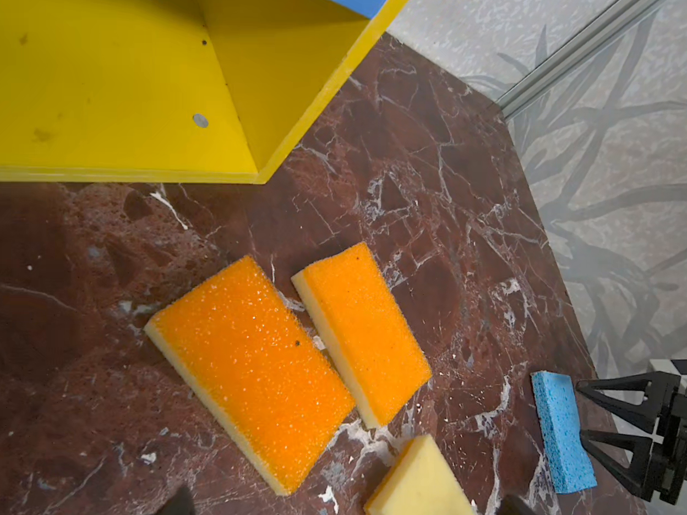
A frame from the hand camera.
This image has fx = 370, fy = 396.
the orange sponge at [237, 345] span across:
0.069m
